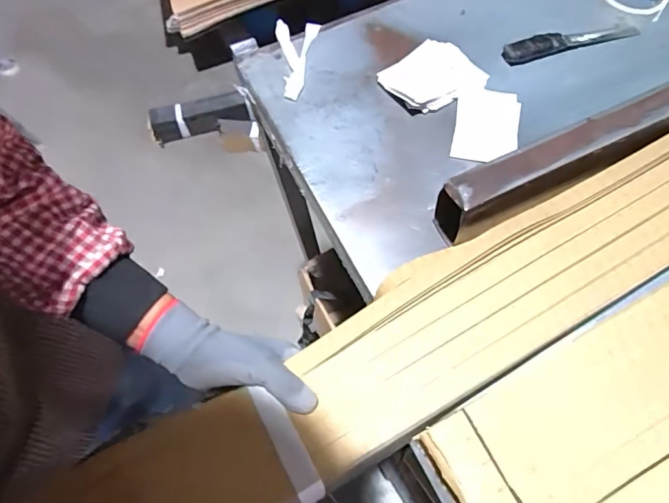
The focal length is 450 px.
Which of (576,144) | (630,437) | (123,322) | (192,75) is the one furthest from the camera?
(192,75)

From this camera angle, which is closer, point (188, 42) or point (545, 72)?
point (545, 72)

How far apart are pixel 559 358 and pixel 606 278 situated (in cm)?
9.5

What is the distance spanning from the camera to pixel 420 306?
394mm

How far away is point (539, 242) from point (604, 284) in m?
0.068

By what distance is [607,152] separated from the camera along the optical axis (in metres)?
0.441

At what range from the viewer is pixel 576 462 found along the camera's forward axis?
1.047ft

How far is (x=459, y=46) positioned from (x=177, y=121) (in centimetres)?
125.6

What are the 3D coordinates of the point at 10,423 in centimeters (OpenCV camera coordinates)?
(-29.8, 16.0, 43.8)

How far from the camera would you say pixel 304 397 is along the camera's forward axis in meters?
0.356

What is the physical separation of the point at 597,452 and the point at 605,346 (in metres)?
0.085

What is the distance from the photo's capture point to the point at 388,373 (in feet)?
1.219

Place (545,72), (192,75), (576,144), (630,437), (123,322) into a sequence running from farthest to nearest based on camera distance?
(192,75), (545,72), (576,144), (123,322), (630,437)

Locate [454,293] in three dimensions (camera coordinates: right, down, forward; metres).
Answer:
(0.109, 0.038, 0.395)

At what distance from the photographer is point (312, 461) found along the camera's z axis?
340mm

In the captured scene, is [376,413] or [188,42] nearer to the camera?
[376,413]

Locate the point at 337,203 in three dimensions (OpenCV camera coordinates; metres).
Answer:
(0.006, -0.056, 0.528)

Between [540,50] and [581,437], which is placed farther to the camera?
[540,50]

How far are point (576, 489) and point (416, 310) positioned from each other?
179mm

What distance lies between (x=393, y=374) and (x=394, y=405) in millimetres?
25

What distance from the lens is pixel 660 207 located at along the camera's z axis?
418mm

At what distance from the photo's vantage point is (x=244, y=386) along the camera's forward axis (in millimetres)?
380

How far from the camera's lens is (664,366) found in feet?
1.117
